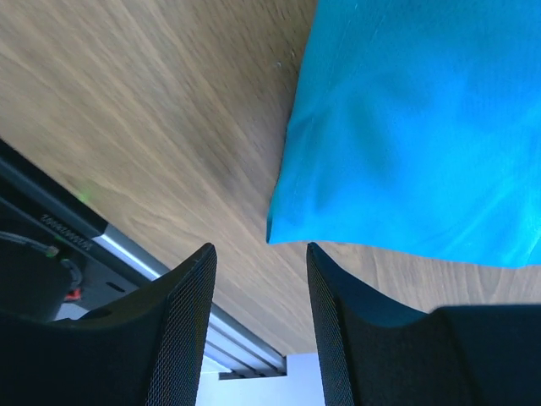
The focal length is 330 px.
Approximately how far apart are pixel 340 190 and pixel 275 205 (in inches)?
1.26

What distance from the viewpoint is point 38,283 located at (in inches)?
6.74

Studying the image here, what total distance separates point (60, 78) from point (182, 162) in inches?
2.12

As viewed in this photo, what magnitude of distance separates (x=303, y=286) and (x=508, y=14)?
0.186m

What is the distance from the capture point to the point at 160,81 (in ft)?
0.384

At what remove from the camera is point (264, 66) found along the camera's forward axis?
11.1cm

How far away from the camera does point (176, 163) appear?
148 mm

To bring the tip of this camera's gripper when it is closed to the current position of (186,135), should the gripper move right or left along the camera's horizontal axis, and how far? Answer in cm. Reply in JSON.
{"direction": "left", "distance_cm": 2.9}

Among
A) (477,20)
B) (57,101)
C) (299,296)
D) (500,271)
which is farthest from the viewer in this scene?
(299,296)

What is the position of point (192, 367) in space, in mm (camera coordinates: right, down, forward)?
(-25, 51, 104)

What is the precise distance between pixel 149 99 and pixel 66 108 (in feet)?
0.114

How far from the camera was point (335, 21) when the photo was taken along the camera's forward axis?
97 millimetres

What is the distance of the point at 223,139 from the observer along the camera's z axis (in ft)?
0.447

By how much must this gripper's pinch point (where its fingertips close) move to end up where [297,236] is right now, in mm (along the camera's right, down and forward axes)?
(20, -3, 29)

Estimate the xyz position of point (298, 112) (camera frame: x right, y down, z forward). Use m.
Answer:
(0.010, -0.034, 0.122)

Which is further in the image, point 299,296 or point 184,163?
point 299,296

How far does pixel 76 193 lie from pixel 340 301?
147mm

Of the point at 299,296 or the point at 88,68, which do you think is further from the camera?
the point at 299,296

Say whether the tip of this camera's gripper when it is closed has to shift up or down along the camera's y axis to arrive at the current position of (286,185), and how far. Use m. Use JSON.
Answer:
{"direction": "up", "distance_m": 0.028}

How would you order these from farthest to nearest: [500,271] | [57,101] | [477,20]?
[500,271]
[57,101]
[477,20]

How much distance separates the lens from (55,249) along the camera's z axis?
184 mm

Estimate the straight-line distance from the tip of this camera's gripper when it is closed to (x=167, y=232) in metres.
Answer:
0.068

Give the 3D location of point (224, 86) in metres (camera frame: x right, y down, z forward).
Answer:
(-0.017, -0.042, 0.117)

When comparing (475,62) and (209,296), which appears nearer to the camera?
(475,62)

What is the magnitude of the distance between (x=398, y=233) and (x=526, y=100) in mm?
84

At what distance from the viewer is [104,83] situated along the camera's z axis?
4.66 inches

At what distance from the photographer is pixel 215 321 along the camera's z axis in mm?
299
